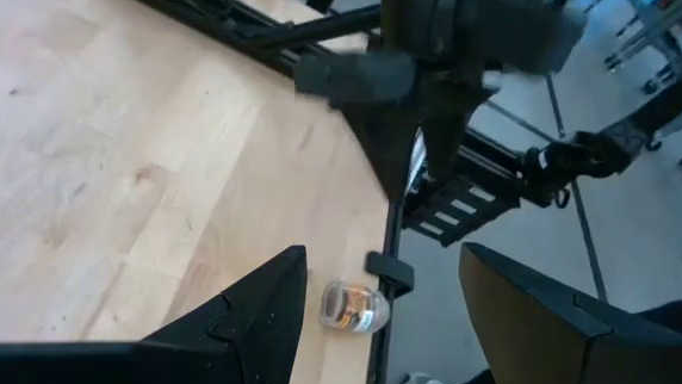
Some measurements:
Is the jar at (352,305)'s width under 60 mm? yep
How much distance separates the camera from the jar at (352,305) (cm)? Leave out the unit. 35.0
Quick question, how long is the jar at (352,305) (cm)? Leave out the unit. 6.7
